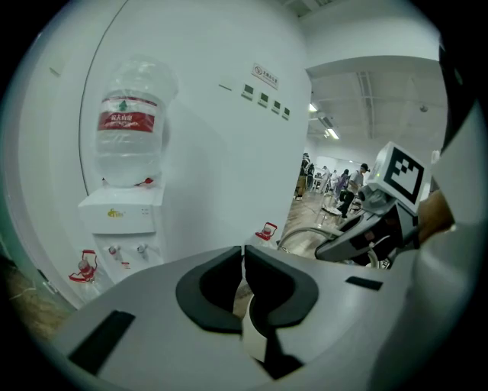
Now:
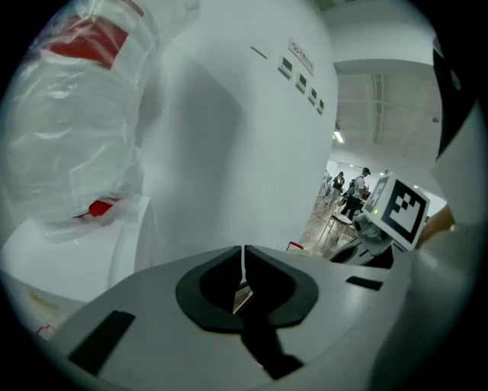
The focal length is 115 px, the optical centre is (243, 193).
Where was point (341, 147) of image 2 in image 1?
[337, 144]
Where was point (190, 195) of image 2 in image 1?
[187, 184]
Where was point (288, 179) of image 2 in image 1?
[258, 173]
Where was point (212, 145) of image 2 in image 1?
[198, 155]
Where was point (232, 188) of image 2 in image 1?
[213, 179]
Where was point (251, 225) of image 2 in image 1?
[230, 206]
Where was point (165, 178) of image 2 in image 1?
[174, 174]
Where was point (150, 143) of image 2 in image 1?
[165, 156]
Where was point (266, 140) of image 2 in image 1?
[234, 148]
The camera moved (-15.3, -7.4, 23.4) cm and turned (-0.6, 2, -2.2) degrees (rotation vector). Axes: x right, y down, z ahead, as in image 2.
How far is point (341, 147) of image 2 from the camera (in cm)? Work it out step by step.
In image 1: (337, 144)
Lens distortion: too large to triangulate
Depth ≈ 387.3 cm
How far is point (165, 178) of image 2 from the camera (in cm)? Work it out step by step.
In image 1: (174, 174)
Lens distortion: too large to triangulate
Depth ≈ 27.4 cm
